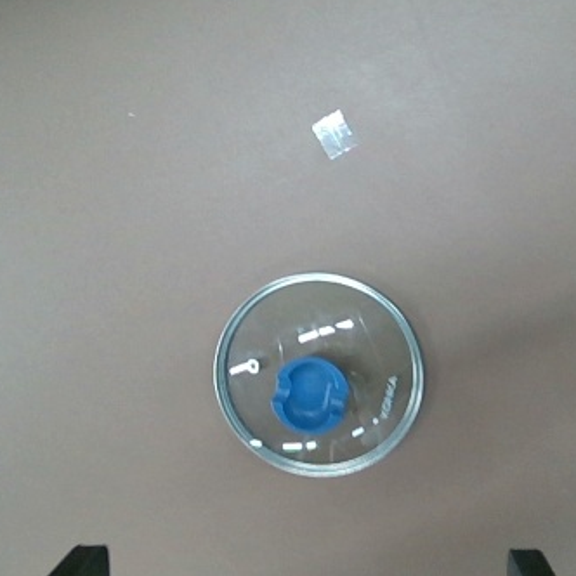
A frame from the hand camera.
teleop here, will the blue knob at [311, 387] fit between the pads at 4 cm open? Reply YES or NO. NO.
